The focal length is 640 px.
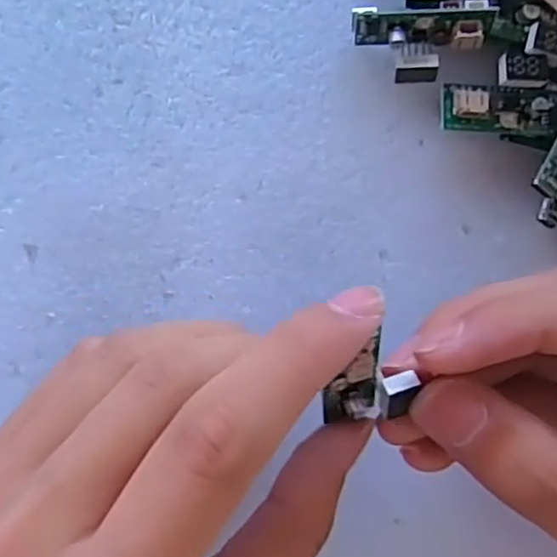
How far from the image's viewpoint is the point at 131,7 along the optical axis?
0.18 metres

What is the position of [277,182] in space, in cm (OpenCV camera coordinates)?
(0.0, -2.9, 19.0)

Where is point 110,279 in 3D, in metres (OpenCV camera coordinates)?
(-0.049, 0.000, 0.185)

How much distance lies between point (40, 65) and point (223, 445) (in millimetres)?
124

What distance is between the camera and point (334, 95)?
7.56 inches

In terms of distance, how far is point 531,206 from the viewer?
0.670 feet

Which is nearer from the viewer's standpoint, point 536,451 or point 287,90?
point 536,451

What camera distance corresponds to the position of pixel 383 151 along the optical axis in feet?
0.64

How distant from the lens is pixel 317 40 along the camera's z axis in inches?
7.51

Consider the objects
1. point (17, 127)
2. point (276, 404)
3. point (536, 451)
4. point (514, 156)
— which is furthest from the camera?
point (514, 156)

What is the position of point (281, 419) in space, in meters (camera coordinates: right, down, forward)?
(0.000, 0.026, 0.123)

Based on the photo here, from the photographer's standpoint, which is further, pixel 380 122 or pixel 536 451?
pixel 380 122

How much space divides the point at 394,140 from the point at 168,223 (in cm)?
7.3

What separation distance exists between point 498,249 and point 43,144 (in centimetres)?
14.2

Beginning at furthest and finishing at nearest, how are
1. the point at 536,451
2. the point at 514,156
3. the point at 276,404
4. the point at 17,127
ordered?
the point at 514,156
the point at 17,127
the point at 536,451
the point at 276,404

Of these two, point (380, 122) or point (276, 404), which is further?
point (380, 122)

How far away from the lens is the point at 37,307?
0.18 m

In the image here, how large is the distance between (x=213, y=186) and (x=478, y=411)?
9.4 cm

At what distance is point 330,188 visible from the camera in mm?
193

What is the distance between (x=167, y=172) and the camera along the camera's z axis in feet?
0.61

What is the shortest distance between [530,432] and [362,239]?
74 millimetres

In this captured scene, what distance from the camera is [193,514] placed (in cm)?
11.5

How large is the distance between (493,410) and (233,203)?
0.294ft
